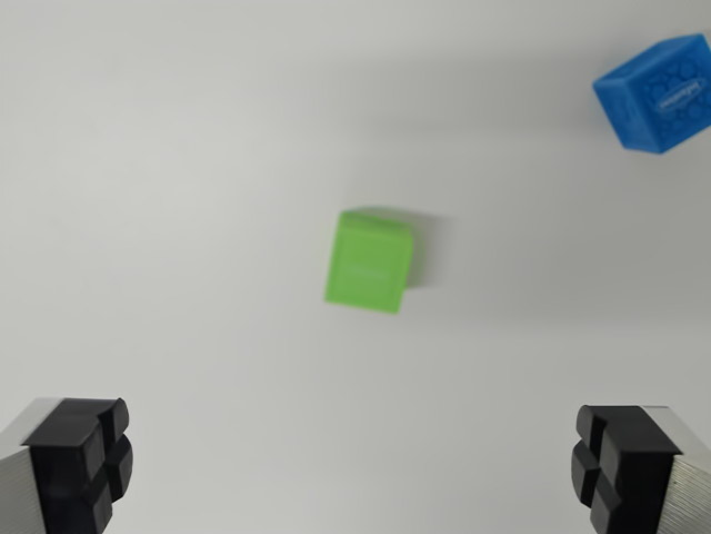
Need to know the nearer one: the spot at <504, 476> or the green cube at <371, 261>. the green cube at <371, 261>
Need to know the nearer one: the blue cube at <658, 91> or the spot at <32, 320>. the blue cube at <658, 91>
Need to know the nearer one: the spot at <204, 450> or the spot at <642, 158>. the spot at <642, 158>
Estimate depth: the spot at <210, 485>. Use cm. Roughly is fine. roughly 49 centimeters
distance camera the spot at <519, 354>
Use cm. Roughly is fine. roughly 46 centimeters
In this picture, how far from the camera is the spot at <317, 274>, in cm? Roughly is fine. roughly 44 centimeters
